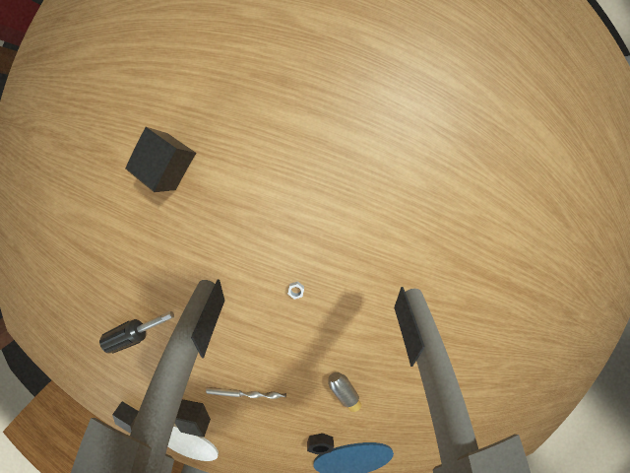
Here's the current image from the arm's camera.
Prompt: the camera and the nut at (293, 294) less than 8 centimetres apart? Return a boolean.
Response: False

Prompt: Need to know the nearer one: the coaster at (354, 458) or the cube at (159, 161).
Response: cube

Prompt: From the camera's point of view, is the spot at (399, 380) or the screwdriver at (130, 333) farther away?
Response: spot at (399, 380)

